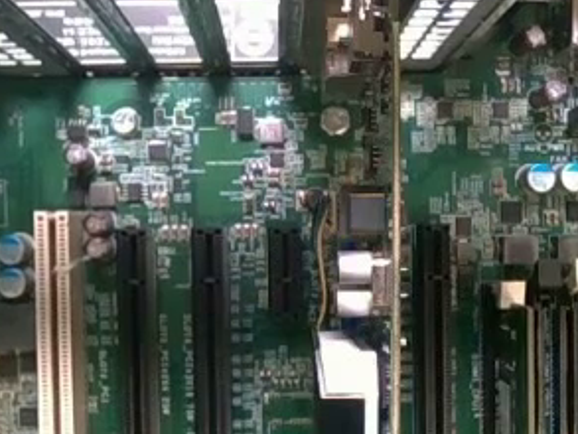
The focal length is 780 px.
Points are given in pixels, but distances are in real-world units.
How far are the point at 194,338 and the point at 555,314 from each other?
10.0 centimetres

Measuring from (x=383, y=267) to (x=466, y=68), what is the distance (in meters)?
0.088

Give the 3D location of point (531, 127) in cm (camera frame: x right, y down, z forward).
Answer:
(6.9, -2.5, 22.1)

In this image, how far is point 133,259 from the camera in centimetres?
21.6

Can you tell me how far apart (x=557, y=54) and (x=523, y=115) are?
19 mm

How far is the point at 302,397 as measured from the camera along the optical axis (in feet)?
0.712

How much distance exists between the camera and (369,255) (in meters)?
0.157

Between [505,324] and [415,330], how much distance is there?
25mm

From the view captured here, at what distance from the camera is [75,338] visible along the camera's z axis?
0.210 meters

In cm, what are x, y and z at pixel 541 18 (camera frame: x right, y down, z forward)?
(6.9, -5.4, 21.4)

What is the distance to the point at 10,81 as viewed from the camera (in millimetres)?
218

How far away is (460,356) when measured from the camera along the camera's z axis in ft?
0.714

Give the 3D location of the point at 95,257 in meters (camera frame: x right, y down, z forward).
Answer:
(-0.052, 0.011, 0.210)

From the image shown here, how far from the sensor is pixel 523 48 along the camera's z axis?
218 millimetres

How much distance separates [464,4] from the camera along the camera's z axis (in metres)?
0.162

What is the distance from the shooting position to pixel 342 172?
0.220 metres

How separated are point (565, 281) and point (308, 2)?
102 mm

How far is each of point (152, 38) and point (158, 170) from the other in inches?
1.73
